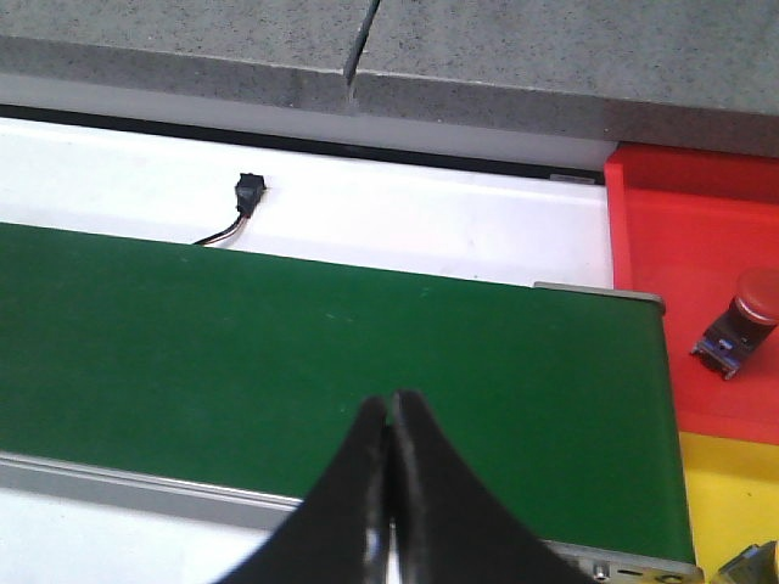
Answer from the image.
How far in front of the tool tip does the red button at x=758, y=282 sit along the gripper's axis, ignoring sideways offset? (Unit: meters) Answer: about 0.240m
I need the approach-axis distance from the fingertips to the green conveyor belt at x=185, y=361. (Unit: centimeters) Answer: about 20.4cm
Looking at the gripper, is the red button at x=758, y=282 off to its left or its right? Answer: right
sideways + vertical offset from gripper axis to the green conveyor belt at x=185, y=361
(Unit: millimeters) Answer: 118mm to the left and 94mm down
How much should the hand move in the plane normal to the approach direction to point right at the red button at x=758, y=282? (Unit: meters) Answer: 0.218m to the right and 0.058m down
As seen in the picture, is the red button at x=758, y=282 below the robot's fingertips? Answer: no
